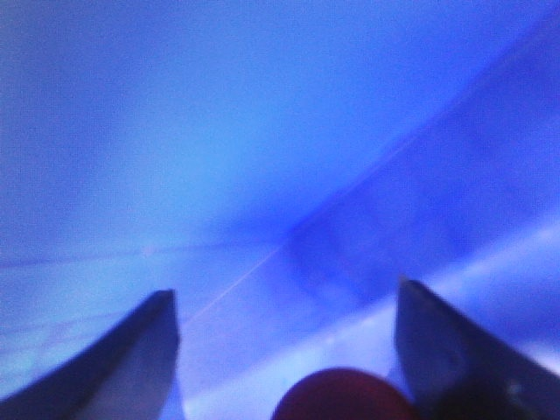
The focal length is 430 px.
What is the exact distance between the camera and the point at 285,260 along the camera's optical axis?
18.2cm

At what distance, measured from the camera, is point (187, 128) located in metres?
0.10

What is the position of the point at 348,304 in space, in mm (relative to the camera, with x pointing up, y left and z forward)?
(-38, -24, 158)

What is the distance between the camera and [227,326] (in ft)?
0.70

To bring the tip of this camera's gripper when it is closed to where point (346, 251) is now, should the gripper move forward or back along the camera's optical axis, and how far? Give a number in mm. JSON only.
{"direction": "forward", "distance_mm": 41}

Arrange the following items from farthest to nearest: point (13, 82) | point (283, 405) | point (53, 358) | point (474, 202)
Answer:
1. point (53, 358)
2. point (474, 202)
3. point (283, 405)
4. point (13, 82)

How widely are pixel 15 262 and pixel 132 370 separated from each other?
60 mm

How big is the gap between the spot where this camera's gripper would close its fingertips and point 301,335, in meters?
0.06

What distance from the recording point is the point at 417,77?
0.363 ft

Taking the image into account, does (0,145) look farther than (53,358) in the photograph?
No

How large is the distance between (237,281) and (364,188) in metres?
0.09

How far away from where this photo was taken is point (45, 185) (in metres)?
0.10

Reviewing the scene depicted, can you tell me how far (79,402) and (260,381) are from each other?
0.14 meters

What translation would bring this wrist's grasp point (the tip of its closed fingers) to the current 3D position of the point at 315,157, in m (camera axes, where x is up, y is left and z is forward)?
(0.045, -0.009, 0.012)

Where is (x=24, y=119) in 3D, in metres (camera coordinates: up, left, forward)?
(0.015, 0.048, 0.080)

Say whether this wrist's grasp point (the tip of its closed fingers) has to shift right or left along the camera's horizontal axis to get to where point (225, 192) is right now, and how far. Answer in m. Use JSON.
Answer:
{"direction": "left", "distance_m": 0.018}

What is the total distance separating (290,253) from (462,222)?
0.243ft

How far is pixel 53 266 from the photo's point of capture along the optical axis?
0.13 metres

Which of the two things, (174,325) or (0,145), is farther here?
(174,325)

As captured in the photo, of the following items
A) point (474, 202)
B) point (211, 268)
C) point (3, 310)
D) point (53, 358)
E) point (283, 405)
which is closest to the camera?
point (283, 405)

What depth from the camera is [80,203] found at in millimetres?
109

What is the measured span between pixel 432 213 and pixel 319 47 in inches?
2.70

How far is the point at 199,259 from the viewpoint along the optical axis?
0.553ft

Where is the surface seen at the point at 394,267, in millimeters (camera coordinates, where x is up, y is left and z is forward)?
(-22, -37, 143)

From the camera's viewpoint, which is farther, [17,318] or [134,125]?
[17,318]

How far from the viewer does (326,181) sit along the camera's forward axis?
0.478 feet
